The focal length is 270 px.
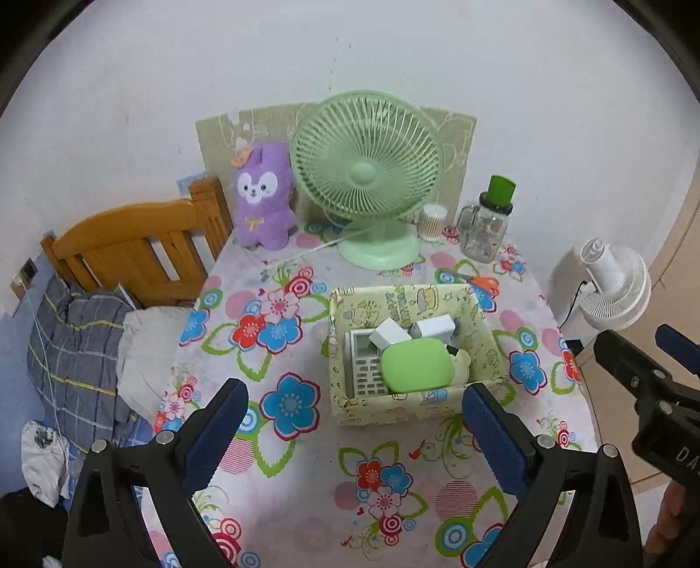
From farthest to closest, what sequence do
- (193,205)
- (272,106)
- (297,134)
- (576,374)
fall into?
1. (193,205)
2. (272,106)
3. (576,374)
4. (297,134)

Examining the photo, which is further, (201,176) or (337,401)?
(201,176)

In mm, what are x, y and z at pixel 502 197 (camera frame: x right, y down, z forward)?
(280, -203, 420)

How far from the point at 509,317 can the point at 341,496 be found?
405 mm

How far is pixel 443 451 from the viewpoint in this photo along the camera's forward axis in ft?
0.976

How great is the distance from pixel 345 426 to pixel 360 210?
0.306 meters

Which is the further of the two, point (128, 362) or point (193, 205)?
point (193, 205)

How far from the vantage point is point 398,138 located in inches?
11.09

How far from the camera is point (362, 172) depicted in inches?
12.63

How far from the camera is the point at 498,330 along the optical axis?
0.419m

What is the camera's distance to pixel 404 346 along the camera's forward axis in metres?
0.335

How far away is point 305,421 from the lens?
326 mm

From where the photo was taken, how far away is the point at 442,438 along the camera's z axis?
1.012 feet

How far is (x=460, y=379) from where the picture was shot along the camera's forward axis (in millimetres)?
312

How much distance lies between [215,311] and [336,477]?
0.343 m

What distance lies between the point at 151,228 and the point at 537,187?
1027 mm

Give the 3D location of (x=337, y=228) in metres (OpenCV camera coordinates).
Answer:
(-0.037, -0.177, 0.601)

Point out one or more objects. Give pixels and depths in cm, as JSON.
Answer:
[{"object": "table", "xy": [306, 494], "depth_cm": 26.3}, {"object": "green desk fan", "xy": [368, 175], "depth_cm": 32.3}, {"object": "green lid", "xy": [501, 191], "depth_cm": 41.3}, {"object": "pale yellow patterned box", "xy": [396, 411], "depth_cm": 26.2}, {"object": "purple plush toy", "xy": [263, 197], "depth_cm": 47.5}]
